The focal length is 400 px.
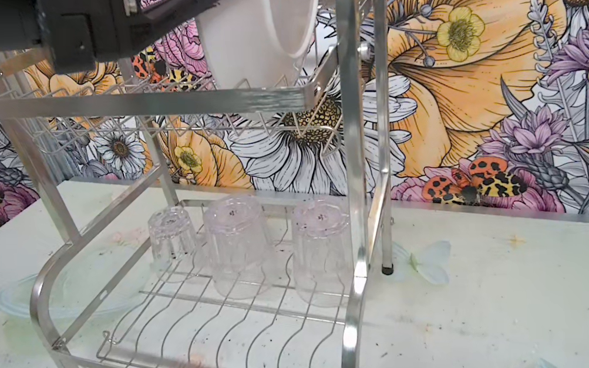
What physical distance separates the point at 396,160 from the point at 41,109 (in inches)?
20.54

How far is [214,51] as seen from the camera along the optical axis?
21.3 centimetres

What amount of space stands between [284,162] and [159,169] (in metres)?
0.247

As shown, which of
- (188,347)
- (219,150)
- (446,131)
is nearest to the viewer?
(188,347)

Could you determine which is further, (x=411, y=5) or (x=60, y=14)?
(x=411, y=5)

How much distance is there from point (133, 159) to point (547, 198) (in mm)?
791

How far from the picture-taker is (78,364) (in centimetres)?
42.1

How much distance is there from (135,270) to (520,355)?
0.529 m

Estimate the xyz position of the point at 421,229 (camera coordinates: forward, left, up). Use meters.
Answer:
(0.593, -0.194, -0.065)

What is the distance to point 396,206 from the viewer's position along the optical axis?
26.62 inches

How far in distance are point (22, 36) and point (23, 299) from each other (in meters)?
0.584

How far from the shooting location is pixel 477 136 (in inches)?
22.98

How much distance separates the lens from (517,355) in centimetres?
41.4

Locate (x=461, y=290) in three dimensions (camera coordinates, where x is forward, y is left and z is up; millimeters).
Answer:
(492, -211, -125)

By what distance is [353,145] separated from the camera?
26.4cm

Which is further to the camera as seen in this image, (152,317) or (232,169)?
(232,169)

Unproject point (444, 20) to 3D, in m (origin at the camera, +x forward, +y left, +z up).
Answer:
(0.518, -0.202, 0.204)

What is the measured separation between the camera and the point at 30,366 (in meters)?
0.506

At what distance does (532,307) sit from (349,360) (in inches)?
11.32

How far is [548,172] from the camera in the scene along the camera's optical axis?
57.6 centimetres

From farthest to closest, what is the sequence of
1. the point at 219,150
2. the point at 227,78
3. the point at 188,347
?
the point at 219,150 > the point at 188,347 > the point at 227,78

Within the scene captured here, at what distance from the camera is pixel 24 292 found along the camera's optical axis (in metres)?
0.620

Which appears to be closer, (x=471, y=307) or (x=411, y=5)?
(x=471, y=307)
